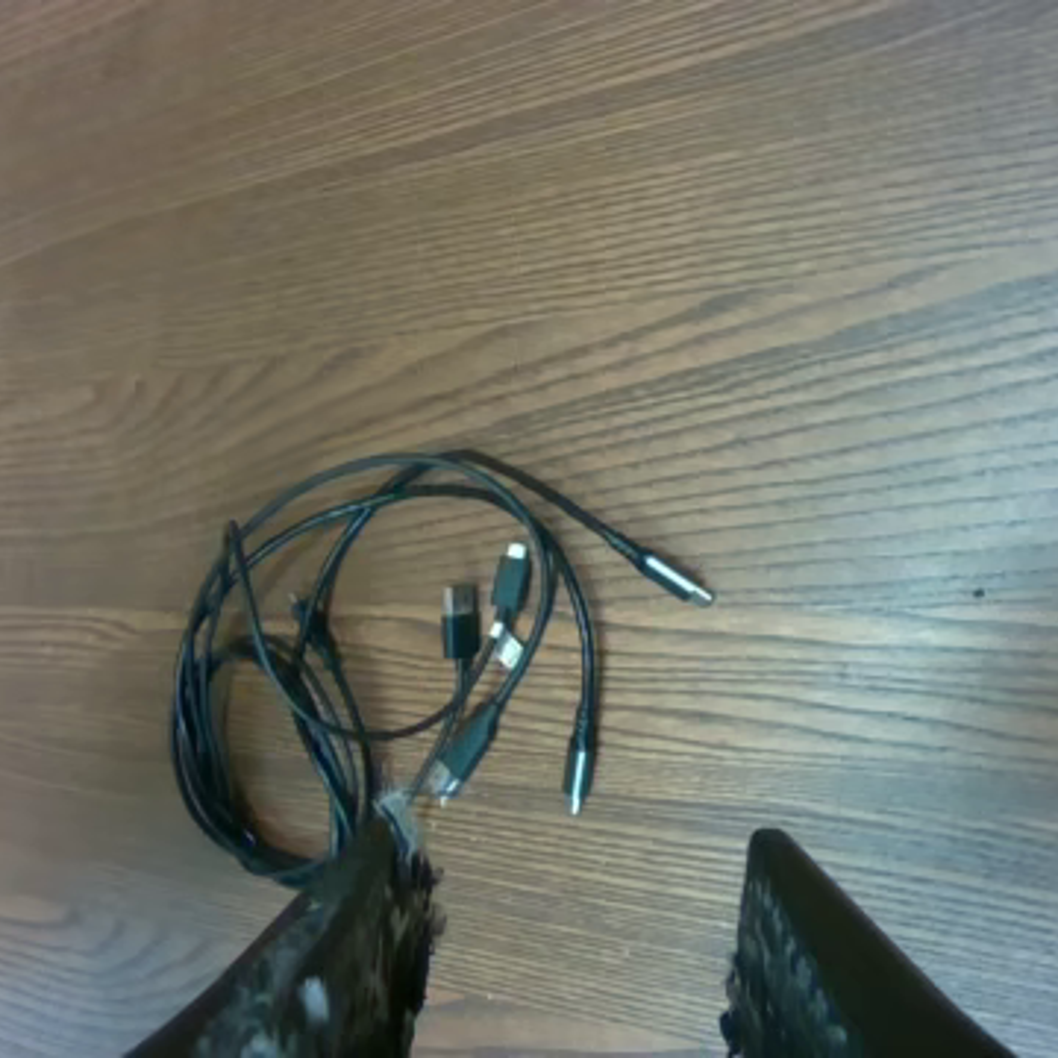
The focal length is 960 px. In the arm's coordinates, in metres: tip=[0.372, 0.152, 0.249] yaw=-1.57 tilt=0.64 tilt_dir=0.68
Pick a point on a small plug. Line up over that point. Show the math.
Small plug: pixel (459, 598)
Going straight down, the gripper lands at: (915, 663)
Error right in the image ≈ -0.186 m
Error up in the image ≈ 0.020 m
Image right, in the arm's axes = (cos(yaw), sin(yaw)) = (cos(-1.57), sin(-1.57)) = (0.001, -1.000)
Image up, in the arm's axes = (-sin(yaw), cos(yaw)) = (1.000, 0.001)
Move = error right × image right + error up × image up = -0.186 × (0.001, -1.000) + 0.020 × (1.000, 0.001) = (0.020, 0.186) m
Target = tip + move = (0.372, 0.152) + (0.020, 0.186) = (0.392, 0.338) m
Distance to move = √(0.020² + 0.186²) = 0.187 m
Lined up already (within 0.02 m)? 0.187 ≥ 0.02, so no
